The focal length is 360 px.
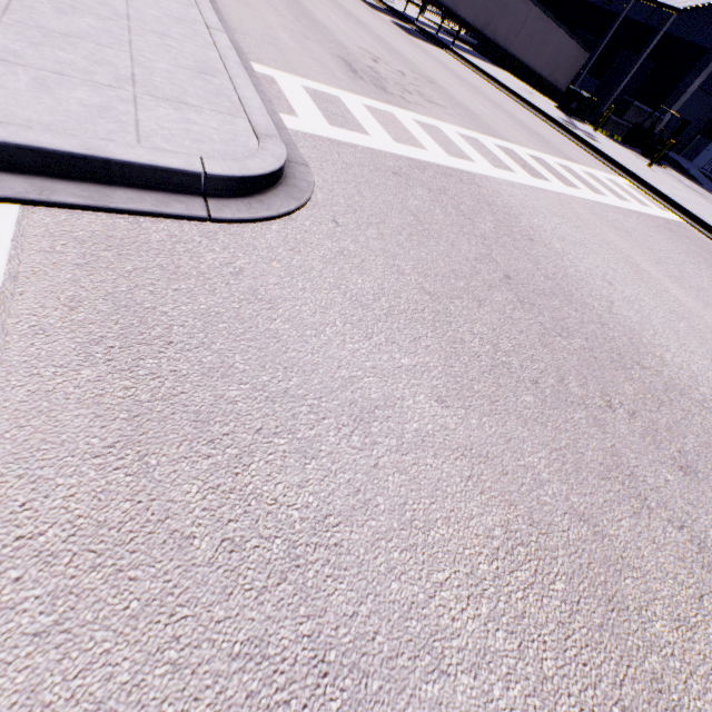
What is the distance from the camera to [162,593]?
1610 millimetres

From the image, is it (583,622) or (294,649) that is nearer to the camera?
(294,649)

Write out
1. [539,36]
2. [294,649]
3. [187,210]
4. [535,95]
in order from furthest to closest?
[539,36] > [535,95] > [187,210] > [294,649]

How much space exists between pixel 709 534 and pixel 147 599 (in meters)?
4.24

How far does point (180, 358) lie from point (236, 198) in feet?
6.93

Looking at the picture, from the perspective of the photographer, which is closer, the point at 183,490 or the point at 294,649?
the point at 294,649

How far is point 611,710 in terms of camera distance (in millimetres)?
1935

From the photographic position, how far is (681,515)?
3082 millimetres

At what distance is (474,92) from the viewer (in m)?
14.9

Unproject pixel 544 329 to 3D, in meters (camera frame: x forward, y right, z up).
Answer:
(4.31, 2.28, 0.32)

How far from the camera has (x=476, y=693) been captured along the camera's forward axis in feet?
5.82

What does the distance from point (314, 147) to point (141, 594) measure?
18.8 ft

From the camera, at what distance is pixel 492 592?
2.12 m

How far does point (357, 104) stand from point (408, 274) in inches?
233

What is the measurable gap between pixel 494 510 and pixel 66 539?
2449 mm

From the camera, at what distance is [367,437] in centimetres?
250

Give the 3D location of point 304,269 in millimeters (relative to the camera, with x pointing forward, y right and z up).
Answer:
(3449, -501, 835)

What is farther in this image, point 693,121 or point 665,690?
point 693,121

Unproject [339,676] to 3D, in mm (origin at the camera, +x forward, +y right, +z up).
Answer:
(1637, -74, -1476)

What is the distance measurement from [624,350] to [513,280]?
1.69 meters

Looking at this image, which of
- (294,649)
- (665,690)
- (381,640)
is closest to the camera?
(294,649)

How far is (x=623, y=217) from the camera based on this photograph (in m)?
9.65

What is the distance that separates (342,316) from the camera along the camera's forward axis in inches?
126
